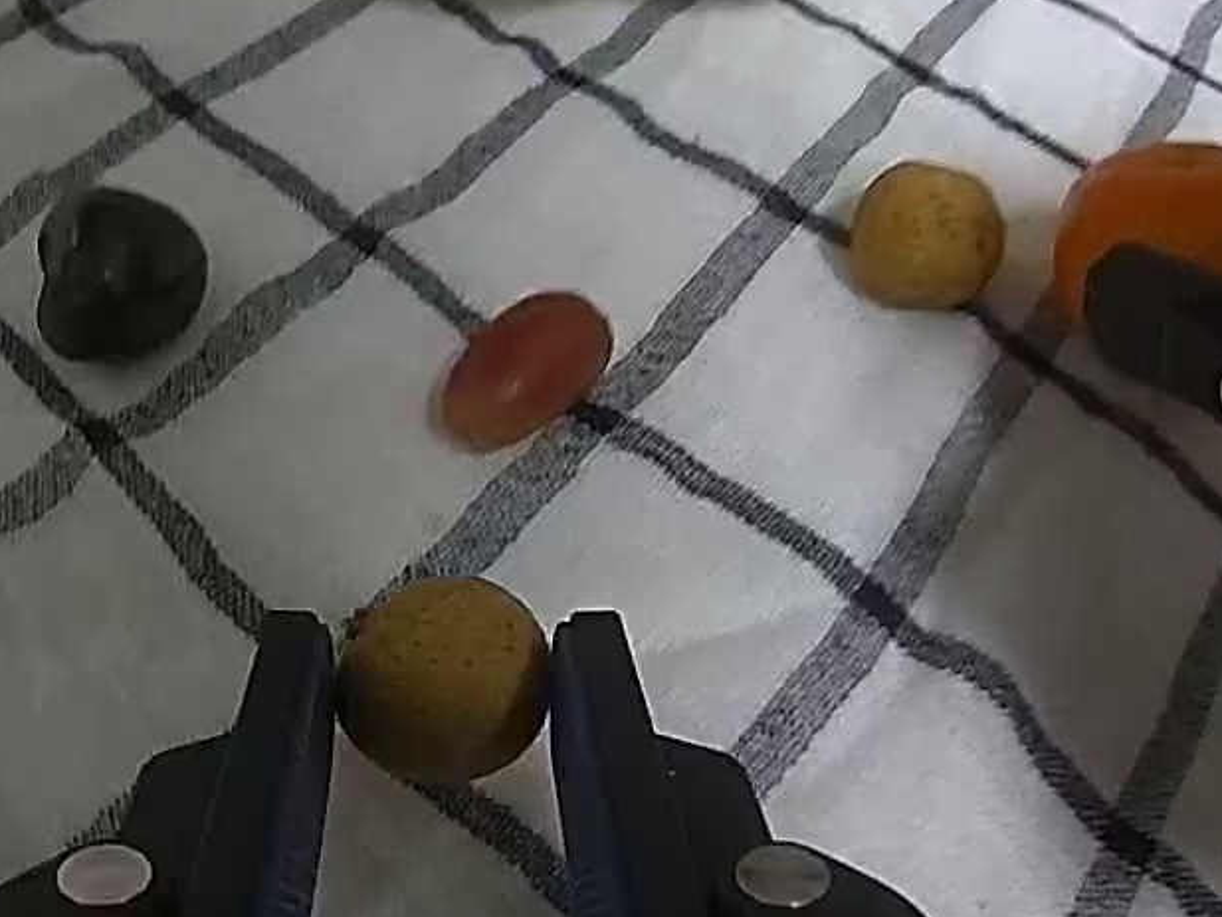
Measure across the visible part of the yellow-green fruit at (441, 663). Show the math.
Physical size ~ 2.1 cm
Opposite edges: (441, 581), (441, 783)
Apparent size = 783 - 581 = 202 px
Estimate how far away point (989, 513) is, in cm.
17.1
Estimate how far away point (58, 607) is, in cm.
16.0
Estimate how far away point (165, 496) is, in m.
0.173
